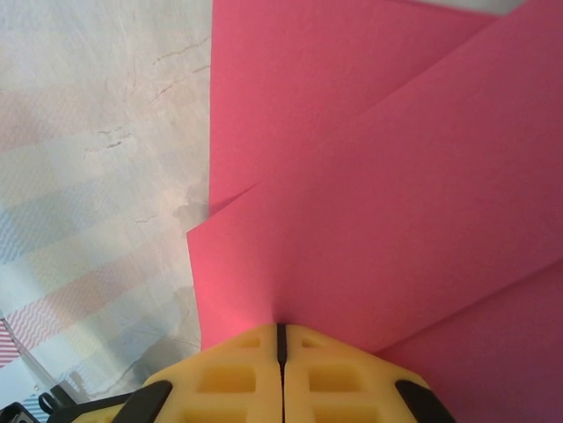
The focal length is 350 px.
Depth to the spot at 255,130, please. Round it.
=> About 7 centimetres.
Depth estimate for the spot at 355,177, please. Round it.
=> 6 centimetres, roughly.
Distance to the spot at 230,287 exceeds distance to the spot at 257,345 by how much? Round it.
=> 2 centimetres more distance.
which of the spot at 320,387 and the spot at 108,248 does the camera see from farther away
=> The spot at 108,248 is more distant.
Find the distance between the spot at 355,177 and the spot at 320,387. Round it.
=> About 4 centimetres, straight-line.
